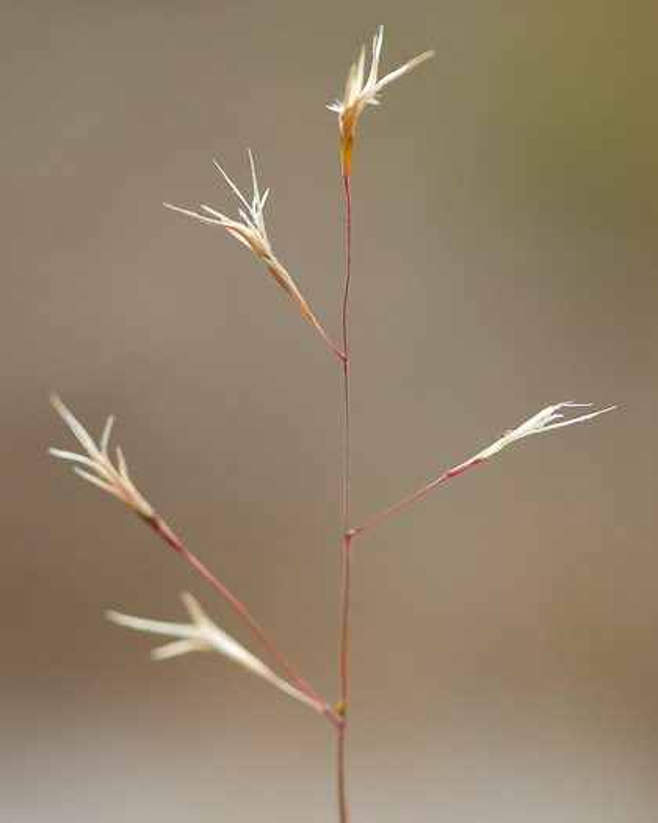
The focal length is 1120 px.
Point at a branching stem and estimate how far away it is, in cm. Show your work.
Position in the image: (240, 610)
Endpoints: (151, 516), (340, 723)
Apparent size = sqrt((340 - 151)^2 + (723 - 516)^2) = 280 px
True size ≈ 1.1 cm
Depth = focal length * true size / apparent size = 1120 * 1.1 / 280 = 4.4 cm
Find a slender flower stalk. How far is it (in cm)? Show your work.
Position in the image: (149, 514)
Endpoints: (52, 395), (337, 721)
Apparent size = sqrt((337 - 52)^2 + (721 - 395)^2) = 433 px
True size ≈ 1.8 cm
Depth = focal length * true size / apparent size = 1120 * 1.8 / 433 = 4.7 cm
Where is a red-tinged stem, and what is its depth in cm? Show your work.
Position in the image: (347, 532)
Endpoints: (342, 819), (347, 174)
Apparent size = sqrt((347 - 342)^2 + (819 - 174)^2) = 645 px
True size ≈ 2.7 cm
Depth = focal length * true size / apparent size = 1120 * 2.7 / 645 = 4.7 cm
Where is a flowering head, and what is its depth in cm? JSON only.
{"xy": [249, 231], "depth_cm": 4.9}
